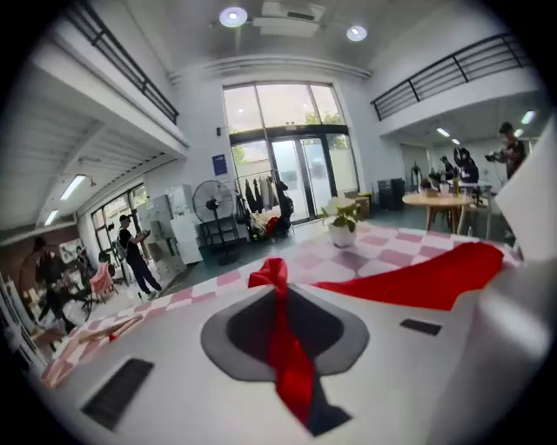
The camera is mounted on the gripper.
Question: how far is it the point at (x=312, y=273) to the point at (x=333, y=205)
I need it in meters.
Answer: About 0.19 m

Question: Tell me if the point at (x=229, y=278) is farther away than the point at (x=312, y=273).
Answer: Yes

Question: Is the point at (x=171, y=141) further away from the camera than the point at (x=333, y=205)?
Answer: Yes

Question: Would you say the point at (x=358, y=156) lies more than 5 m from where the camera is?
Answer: No

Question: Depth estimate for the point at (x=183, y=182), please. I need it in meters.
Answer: About 2.60 m

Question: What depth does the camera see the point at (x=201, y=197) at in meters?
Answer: About 2.08 m

